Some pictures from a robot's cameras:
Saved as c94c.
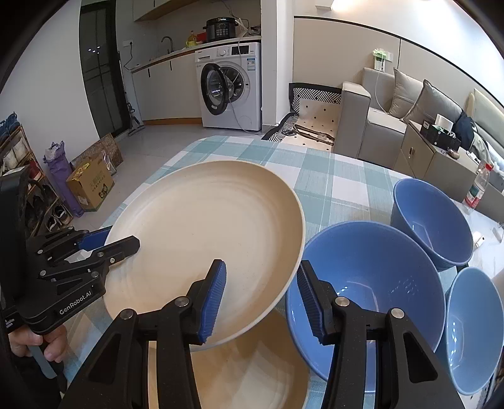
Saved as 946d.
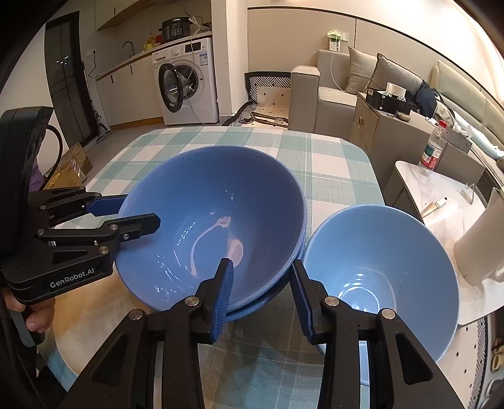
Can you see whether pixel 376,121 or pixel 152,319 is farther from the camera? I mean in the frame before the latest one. Pixel 376,121 is farther.
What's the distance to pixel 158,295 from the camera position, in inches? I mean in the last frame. That's 5.0 inches.
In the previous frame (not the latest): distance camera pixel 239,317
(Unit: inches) That's 4.7 inches.
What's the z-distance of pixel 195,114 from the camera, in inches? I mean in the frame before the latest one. Depth: 71.2 inches.
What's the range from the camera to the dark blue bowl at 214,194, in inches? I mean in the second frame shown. I'd estimate 8.5 inches.
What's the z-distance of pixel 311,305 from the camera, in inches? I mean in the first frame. Its depth is about 3.4 inches.
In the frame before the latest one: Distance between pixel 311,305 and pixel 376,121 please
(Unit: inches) Just about 54.7 inches.
